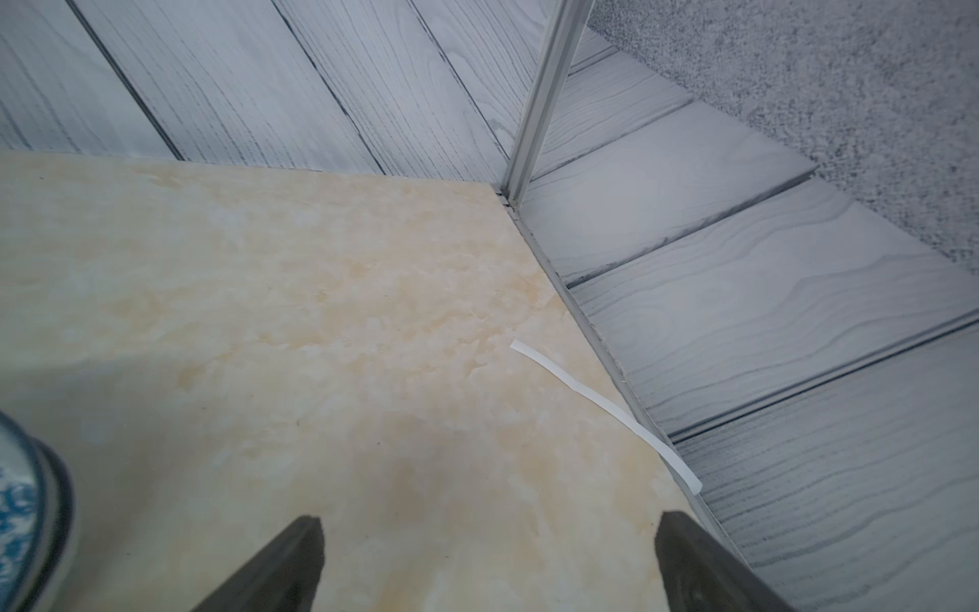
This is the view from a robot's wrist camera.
Estimate how far the thin white strip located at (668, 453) sits to the left or right of the gripper tips. No need to be exact. -> 16 cm right
Along the approach axis only, how far from the fingertips to the thin white strip? No need to be exact. -> 17 cm
